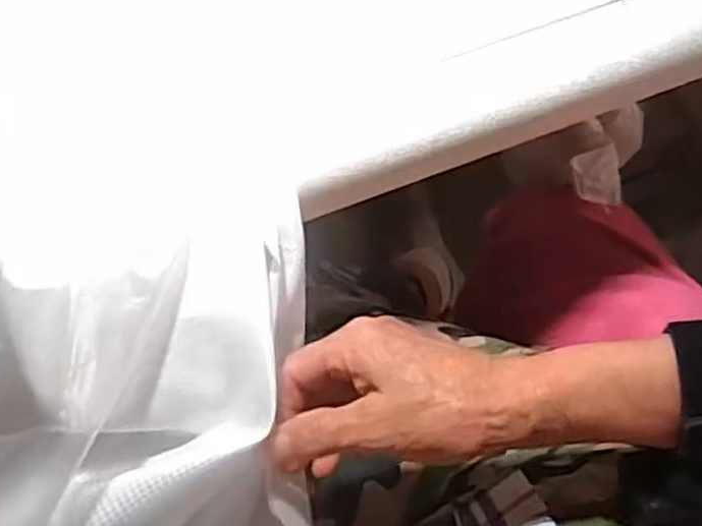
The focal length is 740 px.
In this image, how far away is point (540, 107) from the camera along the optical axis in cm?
35.3

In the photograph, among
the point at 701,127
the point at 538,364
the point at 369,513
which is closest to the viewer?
the point at 538,364

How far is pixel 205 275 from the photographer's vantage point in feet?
1.11

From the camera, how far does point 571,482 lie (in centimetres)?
38.7

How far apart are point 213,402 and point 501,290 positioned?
360mm

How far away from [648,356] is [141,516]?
22.4 cm

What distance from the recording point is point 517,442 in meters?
0.32

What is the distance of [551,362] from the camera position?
1.057ft

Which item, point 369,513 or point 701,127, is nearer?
point 369,513

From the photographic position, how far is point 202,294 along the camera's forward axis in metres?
0.34

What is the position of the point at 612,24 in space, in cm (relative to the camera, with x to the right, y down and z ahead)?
(13.2, -12.0, 34.8)

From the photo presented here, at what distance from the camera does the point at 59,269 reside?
1.022ft

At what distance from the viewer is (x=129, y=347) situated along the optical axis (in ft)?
1.07

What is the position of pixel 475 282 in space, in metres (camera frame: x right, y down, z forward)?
(0.117, 0.016, 0.675)

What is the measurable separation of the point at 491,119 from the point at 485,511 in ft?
0.65

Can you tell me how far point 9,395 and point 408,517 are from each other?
0.24 meters

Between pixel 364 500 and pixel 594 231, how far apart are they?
25.4cm

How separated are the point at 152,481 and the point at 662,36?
31.0 centimetres

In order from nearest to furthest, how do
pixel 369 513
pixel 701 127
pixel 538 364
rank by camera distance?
pixel 538 364
pixel 369 513
pixel 701 127

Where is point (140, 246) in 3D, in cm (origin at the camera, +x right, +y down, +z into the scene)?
(-8.4, -0.8, 32.4)

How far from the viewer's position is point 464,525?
15.20 inches

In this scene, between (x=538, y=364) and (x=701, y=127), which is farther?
(x=701, y=127)
